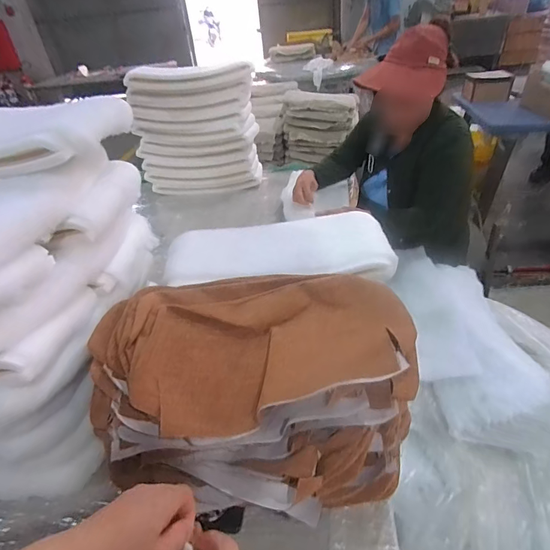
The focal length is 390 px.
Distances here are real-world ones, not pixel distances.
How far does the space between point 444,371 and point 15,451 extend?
35.15 inches

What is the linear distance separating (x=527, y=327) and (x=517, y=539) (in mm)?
594

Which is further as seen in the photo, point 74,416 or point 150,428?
point 74,416

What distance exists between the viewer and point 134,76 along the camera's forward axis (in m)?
1.32

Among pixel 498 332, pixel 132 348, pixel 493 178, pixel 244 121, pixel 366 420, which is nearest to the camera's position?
pixel 366 420

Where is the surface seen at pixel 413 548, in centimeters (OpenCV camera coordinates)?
(29.8, 58.7, 82.7)

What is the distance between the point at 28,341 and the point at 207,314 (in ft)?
0.86

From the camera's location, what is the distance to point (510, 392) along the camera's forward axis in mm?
857

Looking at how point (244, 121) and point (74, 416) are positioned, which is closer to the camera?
point (74, 416)

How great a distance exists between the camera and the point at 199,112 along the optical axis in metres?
1.46

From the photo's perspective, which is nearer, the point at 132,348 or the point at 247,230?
the point at 132,348

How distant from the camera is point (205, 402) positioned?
1.775ft

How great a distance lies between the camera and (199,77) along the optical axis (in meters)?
1.37

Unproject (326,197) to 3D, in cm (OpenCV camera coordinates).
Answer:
(18.3, -27.7, 137.6)

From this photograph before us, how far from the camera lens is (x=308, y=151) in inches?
96.80

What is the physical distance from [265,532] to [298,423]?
219mm

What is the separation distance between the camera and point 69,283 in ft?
1.95

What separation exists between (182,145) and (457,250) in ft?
3.73

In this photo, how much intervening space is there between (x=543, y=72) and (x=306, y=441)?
2.31 meters

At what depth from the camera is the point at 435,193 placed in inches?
50.75

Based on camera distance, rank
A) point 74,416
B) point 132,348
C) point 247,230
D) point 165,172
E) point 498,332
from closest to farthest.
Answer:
1. point 132,348
2. point 74,416
3. point 247,230
4. point 498,332
5. point 165,172

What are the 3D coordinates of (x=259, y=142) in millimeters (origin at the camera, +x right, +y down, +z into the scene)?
(-98, -850, 2477)

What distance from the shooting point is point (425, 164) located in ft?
4.16
